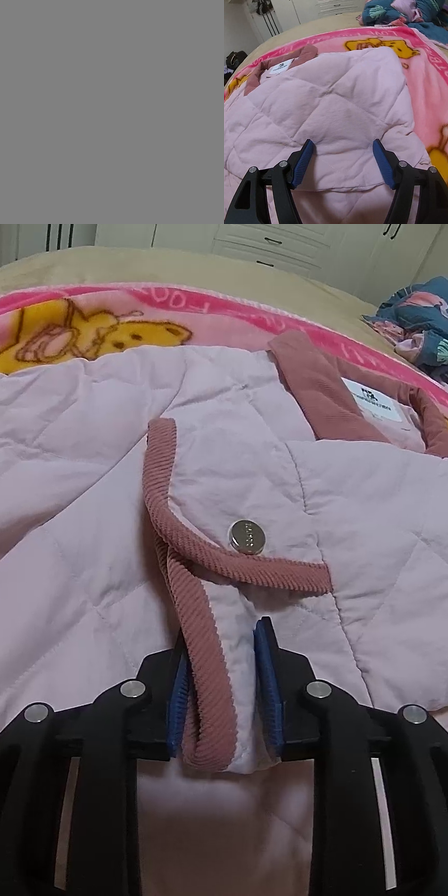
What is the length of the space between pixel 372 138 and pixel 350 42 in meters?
0.330

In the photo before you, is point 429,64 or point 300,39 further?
point 300,39

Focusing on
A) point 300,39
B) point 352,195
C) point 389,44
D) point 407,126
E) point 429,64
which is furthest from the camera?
point 300,39

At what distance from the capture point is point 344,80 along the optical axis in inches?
5.30

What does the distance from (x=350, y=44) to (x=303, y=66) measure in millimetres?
228

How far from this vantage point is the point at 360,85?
129mm

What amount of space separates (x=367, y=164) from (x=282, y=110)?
0.385 ft

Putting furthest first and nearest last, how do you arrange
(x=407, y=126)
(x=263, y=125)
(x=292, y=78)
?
(x=292, y=78) > (x=263, y=125) > (x=407, y=126)

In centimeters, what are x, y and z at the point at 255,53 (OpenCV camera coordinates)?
(-77.2, -55.4, 75.9)

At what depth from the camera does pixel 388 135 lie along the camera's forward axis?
0.110m

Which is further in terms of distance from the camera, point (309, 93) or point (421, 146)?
point (309, 93)

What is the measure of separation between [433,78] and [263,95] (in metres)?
0.333

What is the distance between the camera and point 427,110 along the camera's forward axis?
13.4 cm

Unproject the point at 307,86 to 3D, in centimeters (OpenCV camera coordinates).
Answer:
(-3.7, -3.3, 14.1)

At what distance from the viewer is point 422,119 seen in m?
0.130

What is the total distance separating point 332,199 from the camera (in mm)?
86

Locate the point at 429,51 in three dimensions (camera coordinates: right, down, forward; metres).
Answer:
(0.303, -0.205, 0.232)

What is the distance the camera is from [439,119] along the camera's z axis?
120mm

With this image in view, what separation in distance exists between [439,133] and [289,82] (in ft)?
0.764

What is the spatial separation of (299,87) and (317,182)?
117 mm

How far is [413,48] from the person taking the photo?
24.3 centimetres

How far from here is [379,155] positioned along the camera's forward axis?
0.091 metres

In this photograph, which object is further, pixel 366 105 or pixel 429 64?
pixel 429 64
